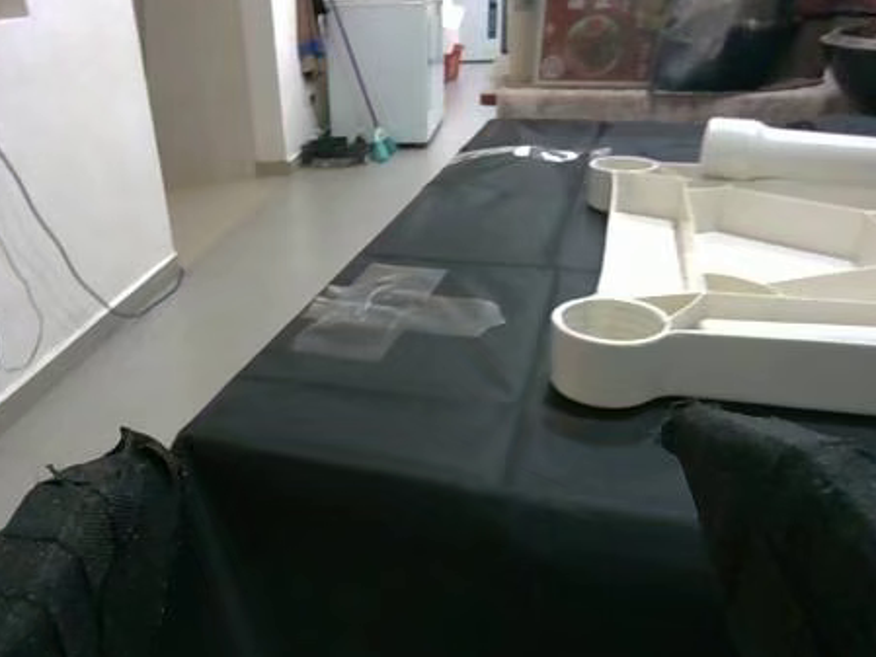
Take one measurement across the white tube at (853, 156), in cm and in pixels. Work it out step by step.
Actual span: about 3.6 cm
Edge pixels: (852, 185), (855, 136)
Apparent span = sqrt((855 - 852)^2 + (185 - 136)^2) = 49 px
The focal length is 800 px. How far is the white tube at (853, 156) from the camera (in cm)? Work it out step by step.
Distance from the camera = focal length * actual span / apparent span = 800 * 3.6 / 49 = 58.8 cm
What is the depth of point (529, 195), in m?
0.70
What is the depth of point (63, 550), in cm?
7.3
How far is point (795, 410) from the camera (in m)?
0.36
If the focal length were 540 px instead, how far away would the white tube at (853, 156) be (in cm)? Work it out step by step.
Distance from the camera = focal length * actual span / apparent span = 540 * 3.6 / 49 = 39.7 cm
